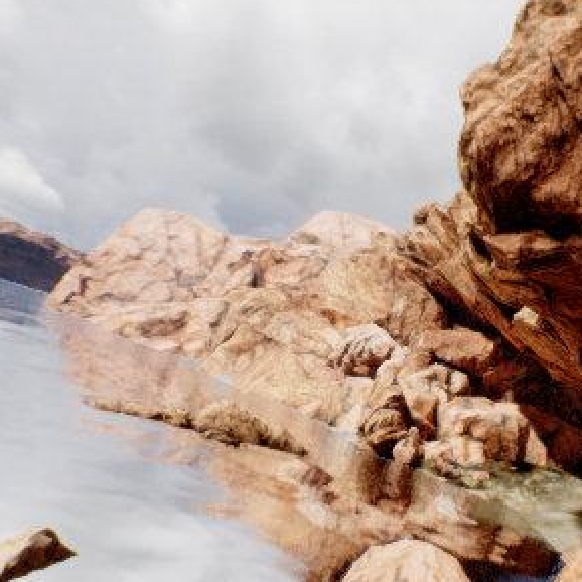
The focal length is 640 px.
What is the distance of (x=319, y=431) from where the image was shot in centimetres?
6832

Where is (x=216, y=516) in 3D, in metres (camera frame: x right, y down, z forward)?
(-3.21, 10.33, 29.06)

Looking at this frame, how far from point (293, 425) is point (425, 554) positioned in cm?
5774

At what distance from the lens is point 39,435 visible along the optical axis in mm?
34370

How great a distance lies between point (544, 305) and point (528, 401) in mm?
34566

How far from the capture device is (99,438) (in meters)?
37.6

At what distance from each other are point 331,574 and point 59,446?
15.8 m

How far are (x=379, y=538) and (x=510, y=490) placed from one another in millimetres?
31927

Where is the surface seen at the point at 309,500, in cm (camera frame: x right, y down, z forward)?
(123, 1237, 3692)

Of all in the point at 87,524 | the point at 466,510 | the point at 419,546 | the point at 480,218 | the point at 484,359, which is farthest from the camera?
the point at 484,359

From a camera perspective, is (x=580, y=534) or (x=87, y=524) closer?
(x=87, y=524)

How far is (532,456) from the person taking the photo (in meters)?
66.4

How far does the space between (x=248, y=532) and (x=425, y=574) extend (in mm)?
19826

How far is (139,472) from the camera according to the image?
32806mm

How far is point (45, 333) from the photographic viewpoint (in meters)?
83.1

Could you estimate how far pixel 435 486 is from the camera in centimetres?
5526

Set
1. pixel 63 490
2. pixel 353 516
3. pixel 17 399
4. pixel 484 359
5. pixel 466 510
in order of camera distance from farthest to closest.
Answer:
pixel 484 359, pixel 466 510, pixel 17 399, pixel 353 516, pixel 63 490

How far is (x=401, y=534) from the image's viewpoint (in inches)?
1379

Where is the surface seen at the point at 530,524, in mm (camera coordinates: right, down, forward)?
(20084, 19568, 50205)

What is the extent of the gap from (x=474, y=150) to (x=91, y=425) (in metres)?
29.3

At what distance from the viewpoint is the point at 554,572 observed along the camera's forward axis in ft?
119

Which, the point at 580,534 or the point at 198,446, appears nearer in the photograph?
the point at 198,446

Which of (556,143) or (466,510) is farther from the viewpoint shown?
(466,510)
